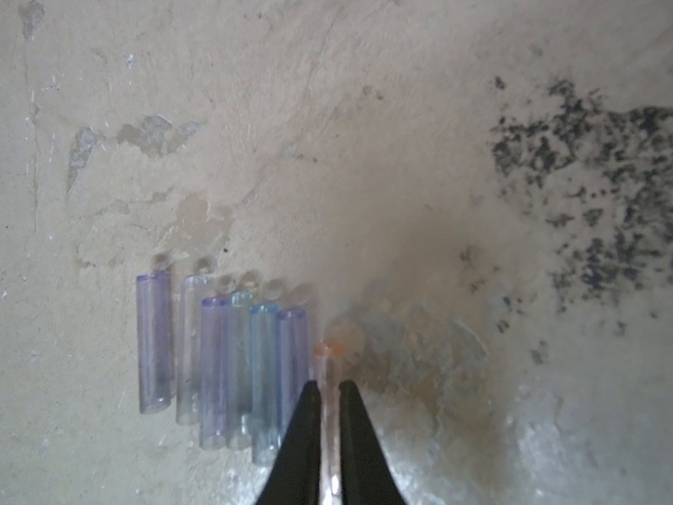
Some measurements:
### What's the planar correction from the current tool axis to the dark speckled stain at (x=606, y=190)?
right: 0.074 m, then up: 0.055 m

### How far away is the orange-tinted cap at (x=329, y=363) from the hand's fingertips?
0.012 m

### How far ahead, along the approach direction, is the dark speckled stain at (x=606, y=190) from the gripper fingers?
0.019 m

